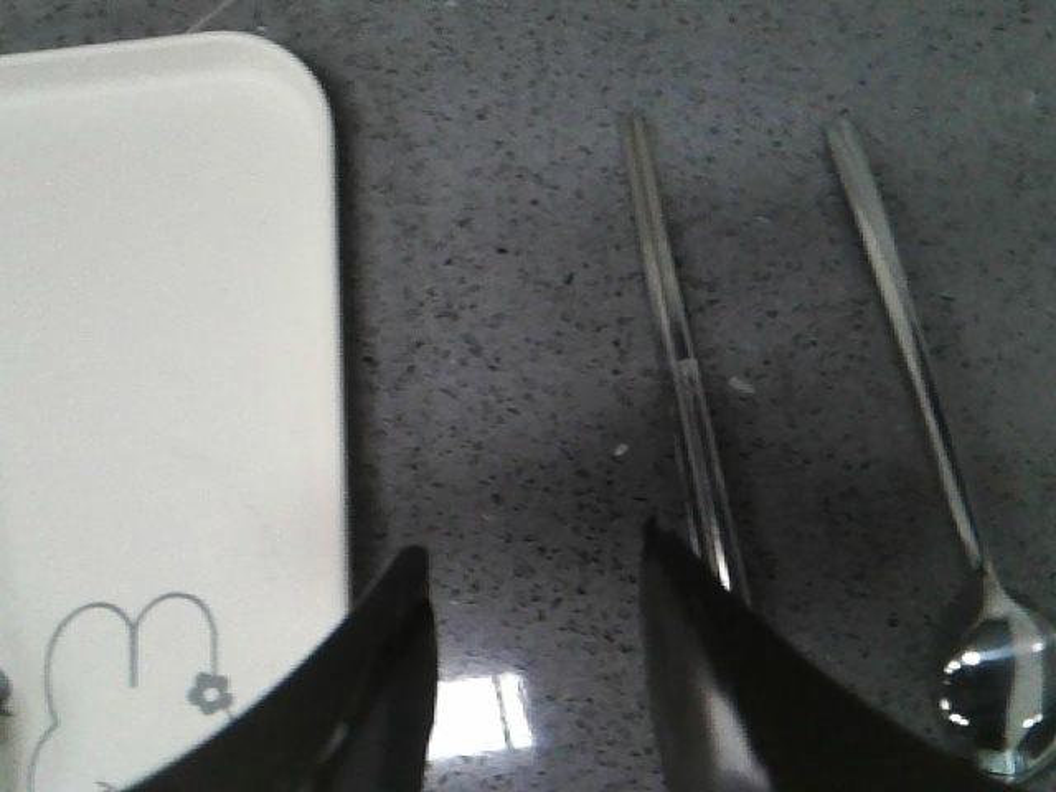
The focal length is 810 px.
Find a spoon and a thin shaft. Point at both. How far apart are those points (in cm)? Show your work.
Spoon: pixel (999, 680), depth ≈ 21.1 cm
Thin shaft: pixel (860, 185), depth ≈ 23.3 cm
Gap in the image plane ≈ 13.5 cm
Depth gap = 23.3 - 21.1 = 2.2 cm
Straight-line distance = √(gap in the image plane² + depth gap²) = √(13.5² + 2.2²) = 13.7 cm
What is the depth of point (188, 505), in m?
0.229
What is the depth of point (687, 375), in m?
0.226
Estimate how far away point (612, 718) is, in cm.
21.5
